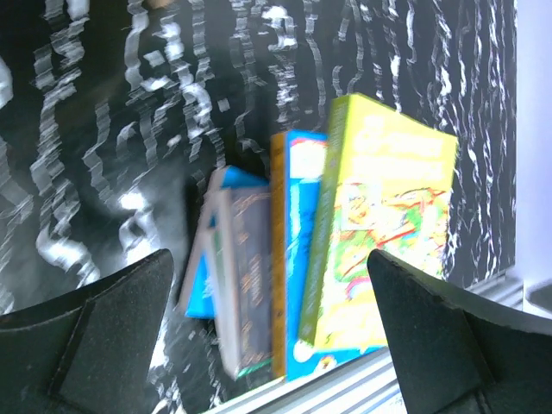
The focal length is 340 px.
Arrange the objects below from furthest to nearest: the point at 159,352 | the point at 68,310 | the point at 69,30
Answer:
the point at 159,352
the point at 69,30
the point at 68,310

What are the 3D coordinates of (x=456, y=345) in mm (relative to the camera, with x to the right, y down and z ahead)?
(42, 31, 78)

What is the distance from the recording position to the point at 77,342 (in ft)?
0.246

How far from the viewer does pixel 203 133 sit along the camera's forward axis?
30.3cm

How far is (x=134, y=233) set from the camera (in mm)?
275

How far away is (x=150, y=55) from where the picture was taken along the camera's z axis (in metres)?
0.274

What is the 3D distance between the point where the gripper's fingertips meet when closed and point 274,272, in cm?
12.2

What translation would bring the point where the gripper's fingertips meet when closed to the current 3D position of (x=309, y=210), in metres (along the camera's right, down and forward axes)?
(0.027, -0.019, 0.113)

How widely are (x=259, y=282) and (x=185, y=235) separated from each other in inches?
3.27

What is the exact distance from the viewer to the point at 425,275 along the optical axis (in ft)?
0.349

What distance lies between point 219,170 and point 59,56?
5.60 inches

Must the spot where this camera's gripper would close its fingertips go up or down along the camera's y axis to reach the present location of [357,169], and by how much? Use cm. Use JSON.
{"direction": "up", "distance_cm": 5.1}

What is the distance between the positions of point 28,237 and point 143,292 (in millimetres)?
179

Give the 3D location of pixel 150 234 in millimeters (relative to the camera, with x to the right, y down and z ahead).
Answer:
(-107, 20, 282)

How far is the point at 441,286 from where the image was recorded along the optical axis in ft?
0.316

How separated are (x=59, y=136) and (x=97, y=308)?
0.688 ft

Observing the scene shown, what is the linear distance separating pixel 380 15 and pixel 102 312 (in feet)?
1.553

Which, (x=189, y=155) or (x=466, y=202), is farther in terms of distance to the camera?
(x=466, y=202)

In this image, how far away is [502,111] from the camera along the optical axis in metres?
0.629

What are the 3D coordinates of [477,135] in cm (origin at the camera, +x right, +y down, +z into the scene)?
(34.8, -12.9, 58.0)

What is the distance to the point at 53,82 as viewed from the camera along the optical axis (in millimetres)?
238

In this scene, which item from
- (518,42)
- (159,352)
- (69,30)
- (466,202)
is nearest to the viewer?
(69,30)

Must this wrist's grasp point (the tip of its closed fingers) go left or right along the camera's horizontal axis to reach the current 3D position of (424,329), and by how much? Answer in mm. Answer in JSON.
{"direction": "right", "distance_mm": 43}

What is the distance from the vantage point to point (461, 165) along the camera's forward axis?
0.556 meters

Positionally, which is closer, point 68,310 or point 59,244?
point 68,310

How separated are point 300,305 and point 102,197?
0.176 m

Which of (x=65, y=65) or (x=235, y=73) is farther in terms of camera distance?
(x=235, y=73)
